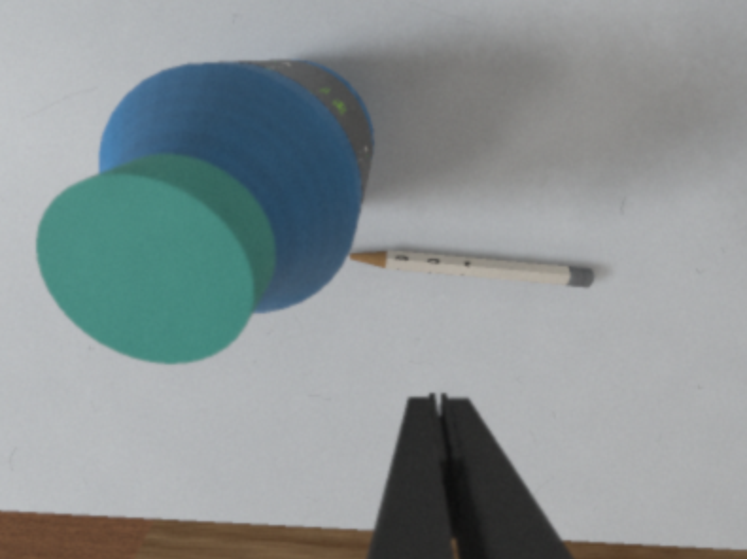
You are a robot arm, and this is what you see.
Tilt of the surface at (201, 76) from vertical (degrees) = 32
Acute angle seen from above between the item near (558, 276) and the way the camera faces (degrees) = 90
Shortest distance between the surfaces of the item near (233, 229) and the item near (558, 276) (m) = 0.019
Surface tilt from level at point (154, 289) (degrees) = 0
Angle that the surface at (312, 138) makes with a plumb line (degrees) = 32
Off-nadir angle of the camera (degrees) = 27
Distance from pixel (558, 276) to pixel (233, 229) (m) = 0.152
